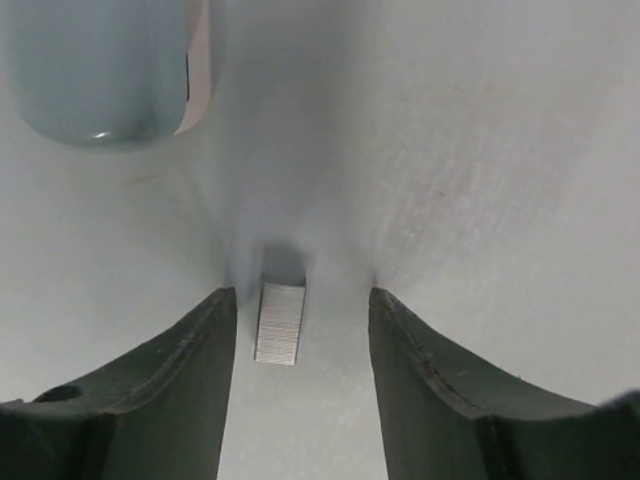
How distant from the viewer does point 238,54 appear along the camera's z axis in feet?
0.430

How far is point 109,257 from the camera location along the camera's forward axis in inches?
5.77

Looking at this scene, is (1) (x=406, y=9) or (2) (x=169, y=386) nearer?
(2) (x=169, y=386)

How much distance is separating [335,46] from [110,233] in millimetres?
81

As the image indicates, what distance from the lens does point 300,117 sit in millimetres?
137

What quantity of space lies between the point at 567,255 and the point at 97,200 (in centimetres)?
13.7

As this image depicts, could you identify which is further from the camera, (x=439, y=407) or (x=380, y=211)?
(x=380, y=211)

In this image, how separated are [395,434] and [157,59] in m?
0.095

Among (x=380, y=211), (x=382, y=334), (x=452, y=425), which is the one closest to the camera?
(x=452, y=425)

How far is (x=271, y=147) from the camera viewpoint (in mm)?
139

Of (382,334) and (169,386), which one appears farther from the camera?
(382,334)

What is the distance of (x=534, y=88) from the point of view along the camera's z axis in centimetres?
13.8

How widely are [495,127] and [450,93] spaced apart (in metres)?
0.016

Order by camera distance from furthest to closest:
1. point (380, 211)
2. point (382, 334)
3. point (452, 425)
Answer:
point (380, 211), point (382, 334), point (452, 425)

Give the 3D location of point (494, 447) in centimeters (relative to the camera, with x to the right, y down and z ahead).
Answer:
(1.8, 2.2, 5.3)

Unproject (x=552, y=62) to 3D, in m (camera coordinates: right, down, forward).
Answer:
(0.061, -0.047, 0.136)

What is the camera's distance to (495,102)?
13.8 centimetres

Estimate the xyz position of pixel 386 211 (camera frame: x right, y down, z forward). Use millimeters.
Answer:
(19, -8, 146)

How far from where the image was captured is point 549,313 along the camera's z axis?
6.27 inches

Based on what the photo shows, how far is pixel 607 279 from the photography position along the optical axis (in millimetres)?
157

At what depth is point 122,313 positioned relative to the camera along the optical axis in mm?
152

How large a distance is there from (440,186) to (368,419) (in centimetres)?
8.0
